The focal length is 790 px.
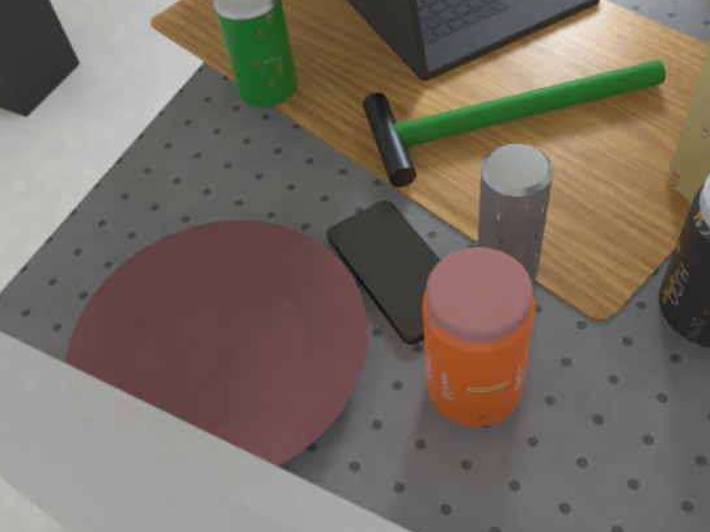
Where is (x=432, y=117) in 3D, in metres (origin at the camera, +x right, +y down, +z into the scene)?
(0.077, -0.147, 0.782)

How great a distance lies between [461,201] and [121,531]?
0.422 metres

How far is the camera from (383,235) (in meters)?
0.726

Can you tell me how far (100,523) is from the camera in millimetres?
698

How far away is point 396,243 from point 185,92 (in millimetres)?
331

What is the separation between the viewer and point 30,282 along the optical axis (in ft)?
2.448

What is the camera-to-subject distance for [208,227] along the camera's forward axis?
73.9 cm

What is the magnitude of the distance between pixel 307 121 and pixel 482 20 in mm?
233

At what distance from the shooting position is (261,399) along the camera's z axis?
64.5cm

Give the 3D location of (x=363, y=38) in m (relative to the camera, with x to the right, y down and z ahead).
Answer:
(0.010, -0.260, 0.904)

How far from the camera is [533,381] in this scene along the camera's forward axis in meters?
0.634

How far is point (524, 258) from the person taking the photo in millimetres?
642

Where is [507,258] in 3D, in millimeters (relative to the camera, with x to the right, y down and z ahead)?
(103, -5, 535)

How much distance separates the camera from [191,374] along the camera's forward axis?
26.19 inches

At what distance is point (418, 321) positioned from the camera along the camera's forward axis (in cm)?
66.8
